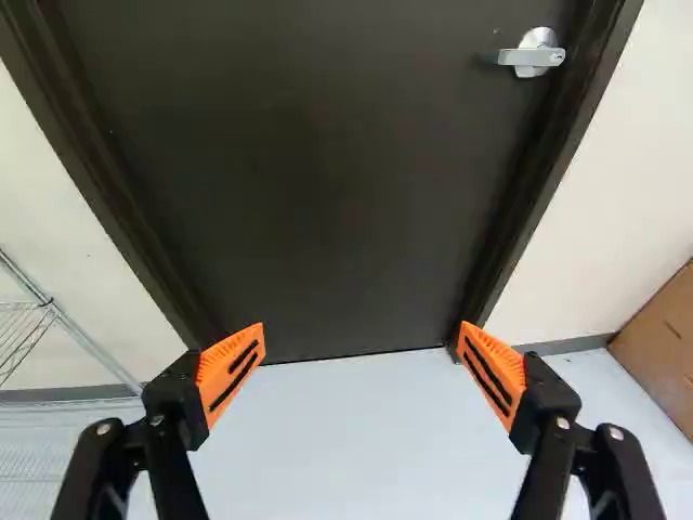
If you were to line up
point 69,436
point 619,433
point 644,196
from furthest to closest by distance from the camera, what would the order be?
point 69,436, point 644,196, point 619,433

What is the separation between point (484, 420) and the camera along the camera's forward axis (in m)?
0.889

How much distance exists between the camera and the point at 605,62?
43.9 cm

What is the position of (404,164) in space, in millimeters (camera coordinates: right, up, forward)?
(116, 250, 604)

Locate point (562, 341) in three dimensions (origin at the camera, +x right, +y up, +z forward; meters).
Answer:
(0.856, -0.293, 1.050)

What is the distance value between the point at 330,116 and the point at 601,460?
605 millimetres

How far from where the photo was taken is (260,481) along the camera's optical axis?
2.536ft

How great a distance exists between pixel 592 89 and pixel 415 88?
13.00 inches

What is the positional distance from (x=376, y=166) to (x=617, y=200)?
0.624 meters

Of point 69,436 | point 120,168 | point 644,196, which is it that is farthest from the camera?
point 69,436

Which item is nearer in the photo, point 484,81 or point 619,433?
point 619,433

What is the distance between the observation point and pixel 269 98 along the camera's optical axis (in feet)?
1.655

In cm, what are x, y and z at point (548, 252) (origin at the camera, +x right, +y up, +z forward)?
(55.7, 5.1, 73.6)

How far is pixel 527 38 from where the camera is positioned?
1.545ft

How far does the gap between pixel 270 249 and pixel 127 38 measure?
468 mm

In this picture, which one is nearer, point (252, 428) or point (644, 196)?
point (644, 196)

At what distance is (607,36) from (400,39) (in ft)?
1.178

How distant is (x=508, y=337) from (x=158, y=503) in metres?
1.145

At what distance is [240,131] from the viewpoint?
1.756 ft

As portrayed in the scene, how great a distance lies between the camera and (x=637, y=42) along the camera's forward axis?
42.6 cm

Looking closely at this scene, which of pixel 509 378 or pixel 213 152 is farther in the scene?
pixel 213 152

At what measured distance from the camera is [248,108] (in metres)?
0.513

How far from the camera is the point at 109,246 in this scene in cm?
59.2
